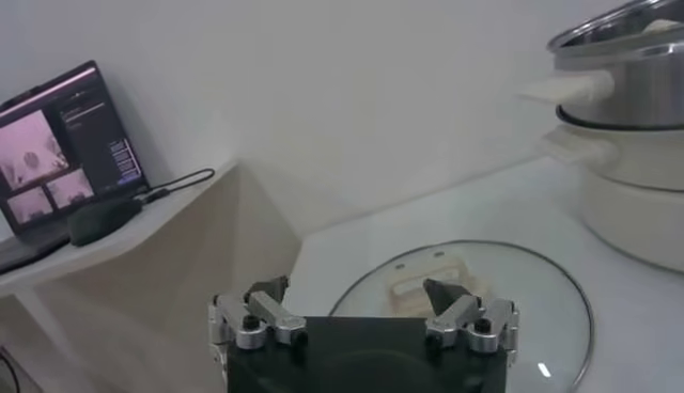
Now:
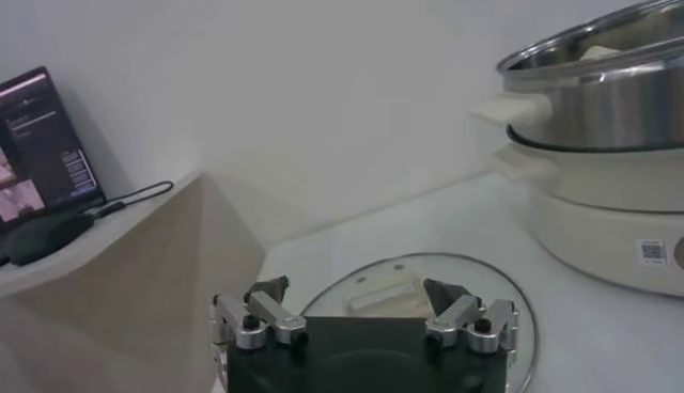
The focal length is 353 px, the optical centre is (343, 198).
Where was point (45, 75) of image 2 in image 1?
[94, 68]
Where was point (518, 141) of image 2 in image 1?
[571, 122]
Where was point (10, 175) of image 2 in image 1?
[63, 164]
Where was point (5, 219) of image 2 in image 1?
[59, 206]
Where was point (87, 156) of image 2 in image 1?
[132, 145]
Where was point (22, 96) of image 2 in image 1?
[75, 89]
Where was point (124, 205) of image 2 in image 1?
[168, 192]
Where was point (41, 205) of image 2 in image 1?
[90, 193]
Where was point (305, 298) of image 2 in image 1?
[343, 284]
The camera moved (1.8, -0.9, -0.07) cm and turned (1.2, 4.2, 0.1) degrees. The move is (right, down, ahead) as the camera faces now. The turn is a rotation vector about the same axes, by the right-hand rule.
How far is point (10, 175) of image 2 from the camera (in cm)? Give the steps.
In image 1: (63, 164)
Lens distortion: small
With the camera's turn undone = (63, 164) rotated by (-1.2, -4.2, -0.1) degrees = (19, 170)
Parallax in x = 19 - 10 = 9 px, too small to triangulate
Estimated depth ≈ 63.4 cm
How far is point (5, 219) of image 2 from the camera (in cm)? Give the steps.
In image 1: (59, 206)
Lens distortion: small
With the camera's turn undone = (59, 206) rotated by (-1.2, -4.2, -0.1) degrees = (13, 215)
Parallax in x = 13 - 5 = 8 px, too small to triangulate
Estimated depth ≈ 65.1 cm
